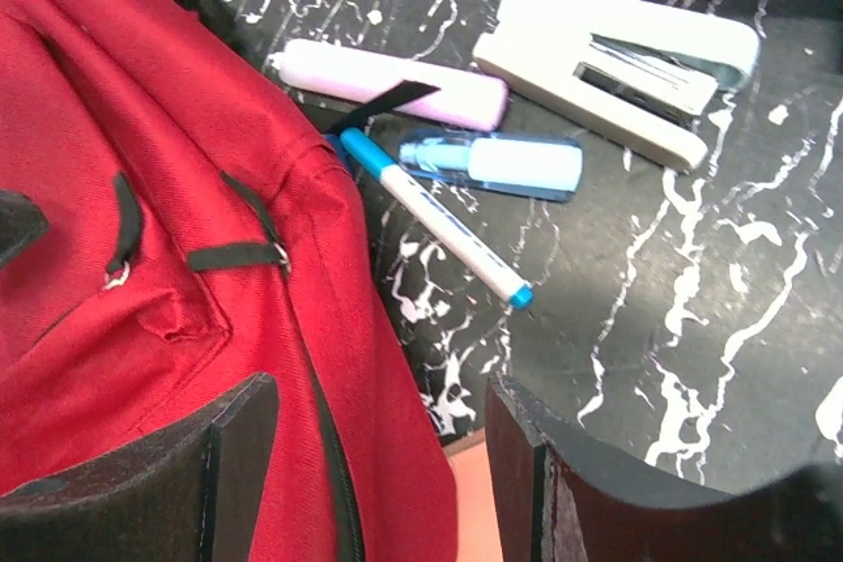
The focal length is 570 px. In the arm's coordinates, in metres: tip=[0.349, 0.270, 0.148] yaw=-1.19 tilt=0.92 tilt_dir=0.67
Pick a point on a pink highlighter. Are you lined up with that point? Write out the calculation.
Pink highlighter: at (343, 72)
Spot straight below the gripper: (483, 354)
Offset right in the picture ≈ -0.065 m
Offset up in the picture ≈ 0.137 m
Picture right, in the arm's axes = (cos(yaw), sin(yaw)) = (cos(-1.19), sin(-1.19)) = (0.372, -0.928)
Picture up, in the arm's axes = (-sin(yaw), cos(yaw)) = (0.928, 0.372)
Move = offset right × picture right + offset up × picture up = -0.065 × (0.372, -0.928) + 0.137 × (0.928, 0.372) = (0.103, 0.111) m
Target = tip + move = (0.349, 0.270) + (0.103, 0.111) = (0.452, 0.381) m
Length of the move = √(0.103² + 0.111²) = 0.151 m
Lined up (within 0.02 m)? 0.151 ≥ 0.02, so no
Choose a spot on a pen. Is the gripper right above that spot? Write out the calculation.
Pen: at (424, 205)
Spot straight below the gripper: (483, 354)
Offset right in the picture ≈ -0.027 m
Offset up in the picture ≈ 0.071 m
Picture right, in the arm's axes = (cos(yaw), sin(yaw)) = (cos(-1.19), sin(-1.19)) = (0.372, -0.928)
Picture up, in the arm's axes = (-sin(yaw), cos(yaw)) = (0.928, 0.372)
Move = offset right × picture right + offset up × picture up = -0.027 × (0.372, -0.928) + 0.071 × (0.928, 0.372) = (0.056, 0.051) m
Target = tip + move = (0.349, 0.270) + (0.056, 0.051) = (0.405, 0.321) m
Length of the move = √(0.056² + 0.051²) = 0.076 m
Lined up (within 0.02 m)? 0.076 ≥ 0.02, so no
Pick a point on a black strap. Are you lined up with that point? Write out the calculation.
Black strap: at (131, 218)
Spot straight below the gripper: (483, 354)
Offset right in the picture ≈ -0.131 m
Offset up in the picture ≈ 0.059 m
Picture right, in the arm's axes = (cos(yaw), sin(yaw)) = (cos(-1.19), sin(-1.19)) = (0.372, -0.928)
Picture up, in the arm's axes = (-sin(yaw), cos(yaw)) = (0.928, 0.372)
Move = offset right × picture right + offset up × picture up = -0.131 × (0.372, -0.928) + 0.059 × (0.928, 0.372) = (0.006, 0.144) m
Target = tip + move = (0.349, 0.270) + (0.006, 0.144) = (0.355, 0.414) m
Length of the move = √(0.006² + 0.144²) = 0.144 m
Lined up (within 0.02 m)? 0.144 ≥ 0.02, so no
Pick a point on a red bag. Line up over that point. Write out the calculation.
Red bag: at (30, 97)
Spot straight below the gripper: (483, 354)
Offset right in the picture ≈ -0.186 m
Offset up in the picture ≈ 0.116 m
Picture right, in the arm's axes = (cos(yaw), sin(yaw)) = (cos(-1.19), sin(-1.19)) = (0.372, -0.928)
Picture up, in the arm's axes = (-sin(yaw), cos(yaw)) = (0.928, 0.372)
Move = offset right × picture right + offset up × picture up = -0.186 × (0.372, -0.928) + 0.116 × (0.928, 0.372) = (0.038, 0.216) m
Target = tip + move = (0.349, 0.270) + (0.038, 0.216) = (0.387, 0.486) m
Length of the move = √(0.038² + 0.216²) = 0.219 m
Lined up to begin with (within 0.02 m)? 0.219 ≥ 0.02, so no
